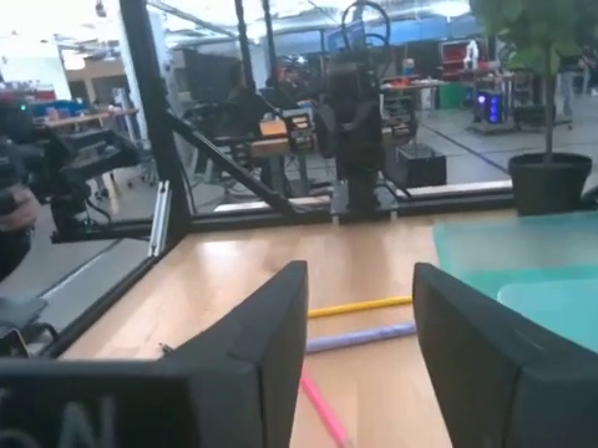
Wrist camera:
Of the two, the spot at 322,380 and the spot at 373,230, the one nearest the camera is the spot at 322,380.
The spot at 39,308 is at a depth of 48 centimeters.
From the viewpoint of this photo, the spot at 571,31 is 51 centimeters away.
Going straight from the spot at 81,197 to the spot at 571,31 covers 90 centimeters.
